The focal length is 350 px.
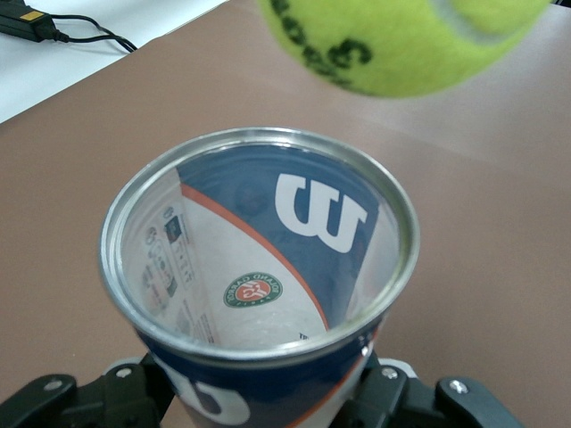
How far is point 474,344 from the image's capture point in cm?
28.1

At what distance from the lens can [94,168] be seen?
0.37 metres

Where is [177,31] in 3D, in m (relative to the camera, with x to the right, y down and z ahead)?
(-0.192, -0.324, 0.597)

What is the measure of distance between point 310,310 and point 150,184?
102 millimetres

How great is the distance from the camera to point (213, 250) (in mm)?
155

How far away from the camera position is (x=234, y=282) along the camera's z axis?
0.553 ft

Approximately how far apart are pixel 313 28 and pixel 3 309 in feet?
1.02

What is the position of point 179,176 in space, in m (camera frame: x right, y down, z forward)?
(-0.041, -0.015, 0.129)

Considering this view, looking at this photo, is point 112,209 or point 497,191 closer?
point 112,209

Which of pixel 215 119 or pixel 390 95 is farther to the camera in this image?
pixel 215 119

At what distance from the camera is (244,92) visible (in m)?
0.49

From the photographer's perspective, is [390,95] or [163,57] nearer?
[390,95]

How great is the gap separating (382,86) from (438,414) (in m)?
0.11

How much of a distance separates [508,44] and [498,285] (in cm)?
24.8

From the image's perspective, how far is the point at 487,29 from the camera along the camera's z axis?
0.11 meters

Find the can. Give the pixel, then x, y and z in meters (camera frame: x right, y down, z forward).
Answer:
(260, 267), at (-0.014, 0.024, 0.166)

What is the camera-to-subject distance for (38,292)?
28.1 cm

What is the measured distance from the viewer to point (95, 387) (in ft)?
0.36

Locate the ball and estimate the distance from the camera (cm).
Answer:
(402, 40), 10.5 cm
